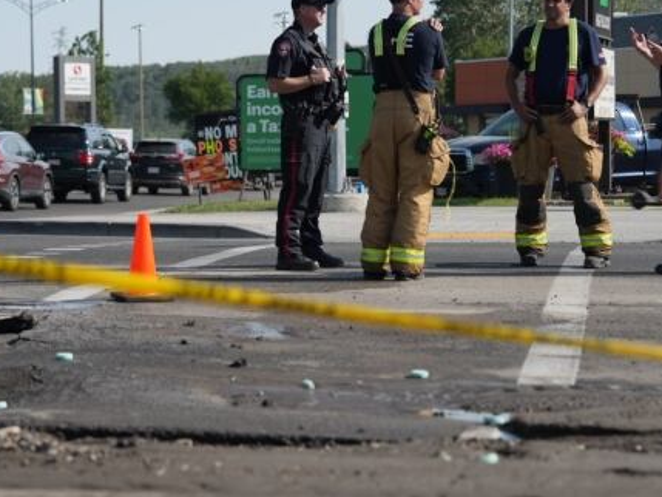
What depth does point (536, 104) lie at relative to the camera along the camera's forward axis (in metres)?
13.0

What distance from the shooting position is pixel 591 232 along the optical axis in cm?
1326

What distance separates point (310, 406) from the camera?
703cm

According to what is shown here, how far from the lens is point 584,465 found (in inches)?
231

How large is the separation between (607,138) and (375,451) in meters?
20.5

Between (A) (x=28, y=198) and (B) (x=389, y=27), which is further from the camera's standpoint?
(A) (x=28, y=198)

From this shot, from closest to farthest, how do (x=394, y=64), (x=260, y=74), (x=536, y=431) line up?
(x=536, y=431)
(x=394, y=64)
(x=260, y=74)

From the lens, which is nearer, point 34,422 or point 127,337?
point 34,422

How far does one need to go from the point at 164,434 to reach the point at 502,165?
2189cm

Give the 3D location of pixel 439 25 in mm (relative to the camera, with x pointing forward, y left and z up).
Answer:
(12519, -719, 1486)

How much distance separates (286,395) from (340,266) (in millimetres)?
6427

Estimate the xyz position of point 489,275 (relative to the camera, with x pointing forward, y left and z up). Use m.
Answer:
(12.99, -1.10, -0.19)

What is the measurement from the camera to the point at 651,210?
924 inches

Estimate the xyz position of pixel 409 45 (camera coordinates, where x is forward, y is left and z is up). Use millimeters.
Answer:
(12143, -509, 1313)

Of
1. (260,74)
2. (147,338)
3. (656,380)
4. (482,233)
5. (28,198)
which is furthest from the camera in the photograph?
(28,198)

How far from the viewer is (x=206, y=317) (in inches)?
402

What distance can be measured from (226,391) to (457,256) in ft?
25.6

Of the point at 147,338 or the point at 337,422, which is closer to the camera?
the point at 337,422

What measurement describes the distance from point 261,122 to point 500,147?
11.9 ft

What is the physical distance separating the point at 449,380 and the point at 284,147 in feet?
17.9

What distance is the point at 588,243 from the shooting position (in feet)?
43.7

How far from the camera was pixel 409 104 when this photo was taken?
12151 millimetres

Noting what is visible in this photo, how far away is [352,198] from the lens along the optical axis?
2356 cm
